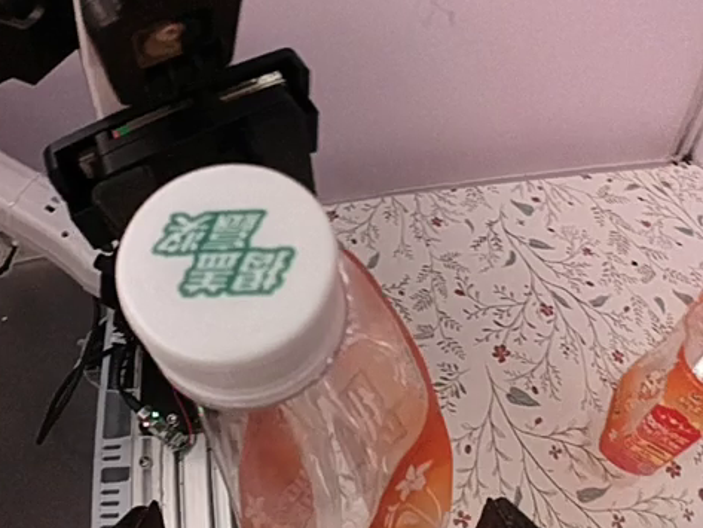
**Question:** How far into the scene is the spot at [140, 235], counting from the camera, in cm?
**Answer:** 6.2

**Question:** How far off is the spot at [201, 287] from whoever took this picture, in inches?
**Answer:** 2.3

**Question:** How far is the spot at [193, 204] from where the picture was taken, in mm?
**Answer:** 65

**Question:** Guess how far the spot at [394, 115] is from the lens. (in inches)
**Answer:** 23.2

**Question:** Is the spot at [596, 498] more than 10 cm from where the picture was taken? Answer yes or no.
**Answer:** yes

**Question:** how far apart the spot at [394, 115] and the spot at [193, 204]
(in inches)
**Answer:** 21.9

